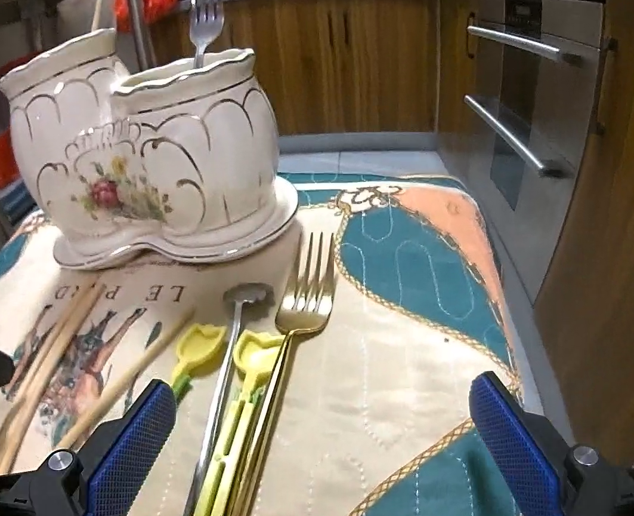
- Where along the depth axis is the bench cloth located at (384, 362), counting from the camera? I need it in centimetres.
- 15.5cm
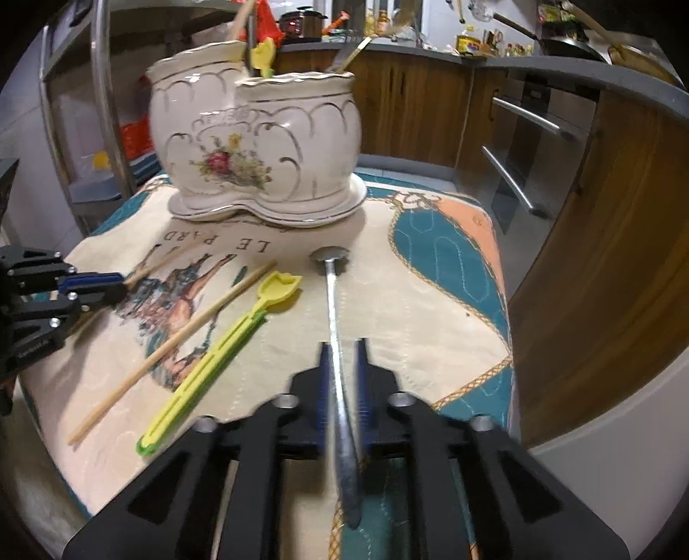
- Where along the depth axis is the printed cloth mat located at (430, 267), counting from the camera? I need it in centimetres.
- 17.7cm
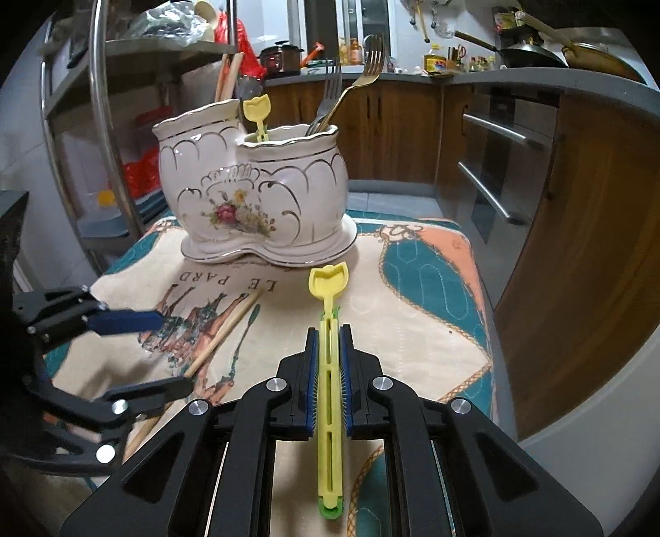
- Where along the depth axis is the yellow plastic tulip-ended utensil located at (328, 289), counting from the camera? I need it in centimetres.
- 15.2cm
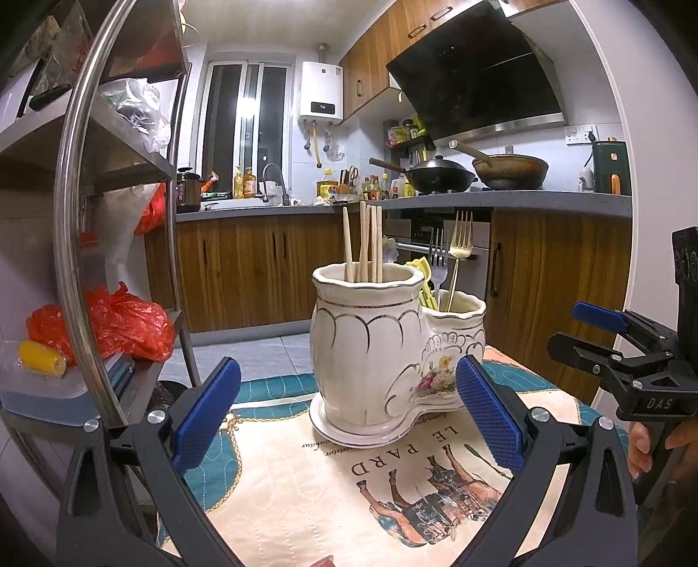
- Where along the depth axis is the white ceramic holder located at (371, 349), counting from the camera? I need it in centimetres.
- 17.3cm
